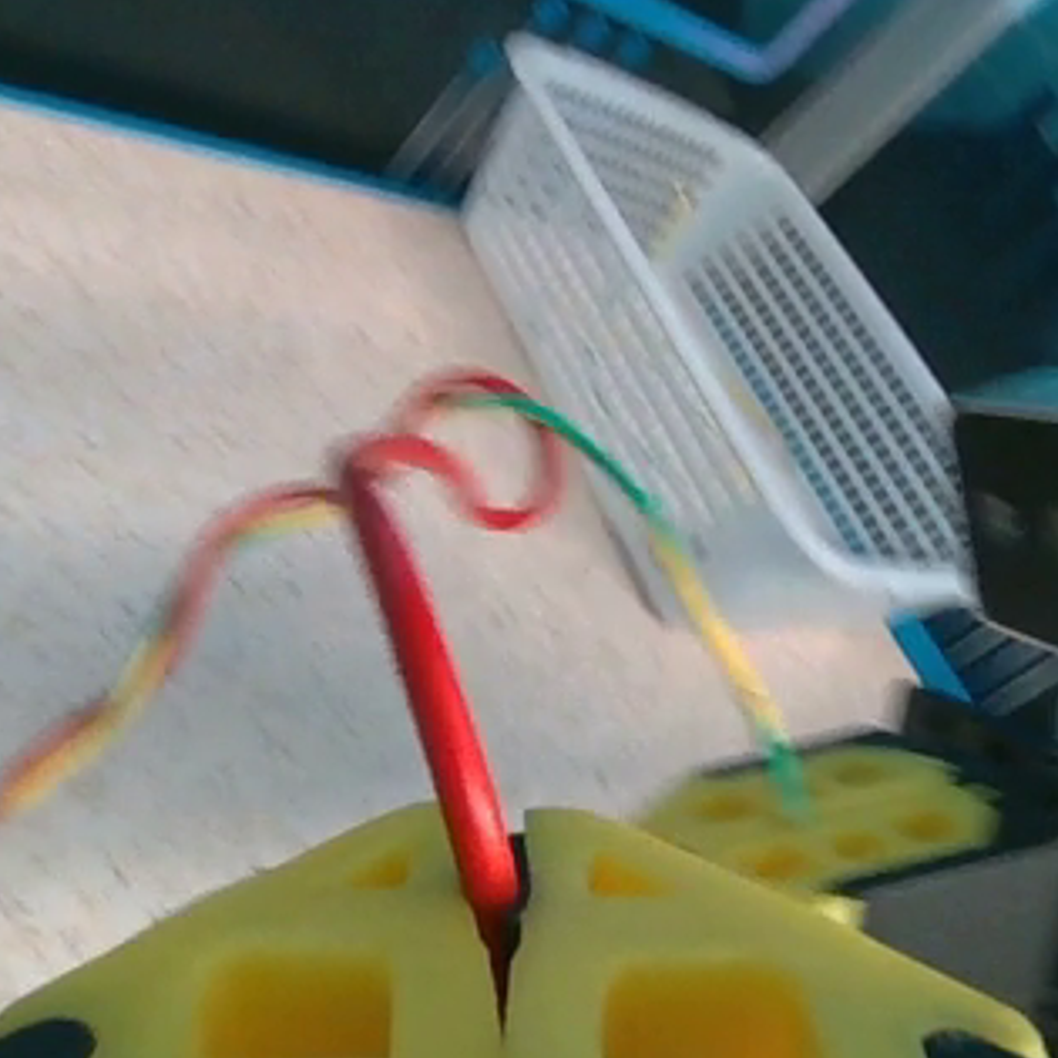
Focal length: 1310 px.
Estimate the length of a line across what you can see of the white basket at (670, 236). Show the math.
Actual span ≈ 33.4 cm
Edge pixels: (507, 62), (904, 609)
Apparent span = √((904 − 507)² + (609 − 62)²) = 676 px
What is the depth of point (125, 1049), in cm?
6.2
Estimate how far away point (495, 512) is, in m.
0.574
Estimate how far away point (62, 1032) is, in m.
0.063
